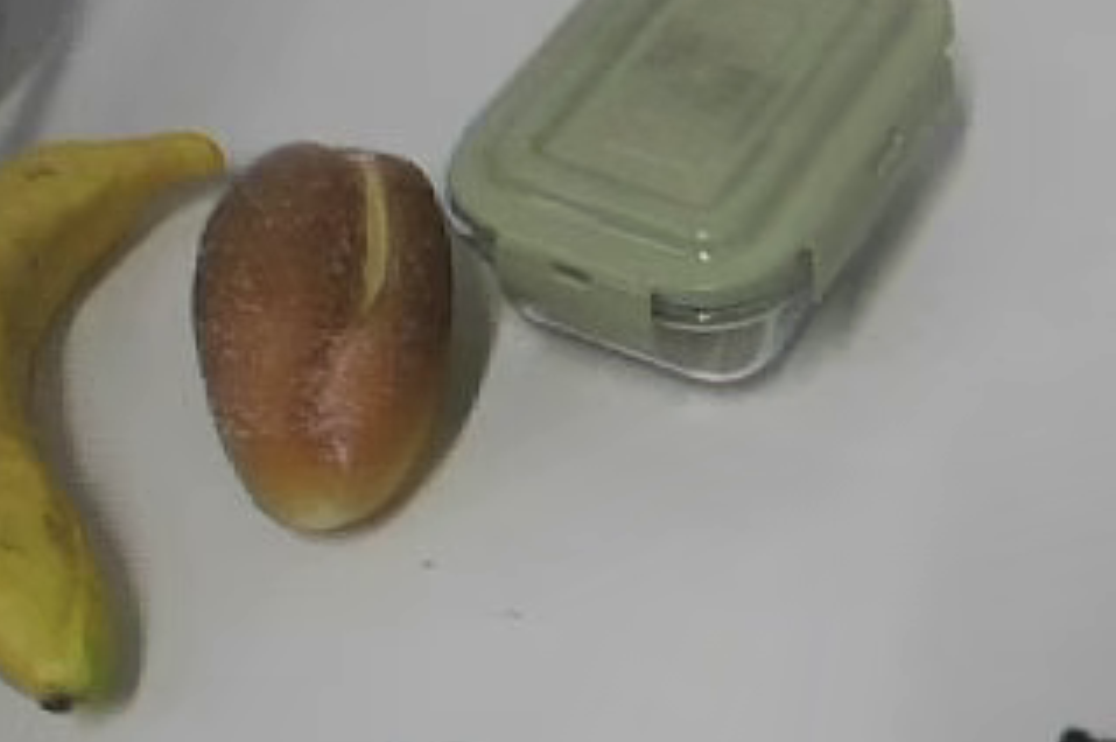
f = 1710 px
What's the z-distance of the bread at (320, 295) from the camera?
Depth: 42.2cm.
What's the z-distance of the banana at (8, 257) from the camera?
Depth: 47.2cm.
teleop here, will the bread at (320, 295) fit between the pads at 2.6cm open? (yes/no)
No.
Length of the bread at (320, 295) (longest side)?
Looks like 10.3cm.
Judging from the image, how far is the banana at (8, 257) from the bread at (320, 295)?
About 11.1cm, straight-line.
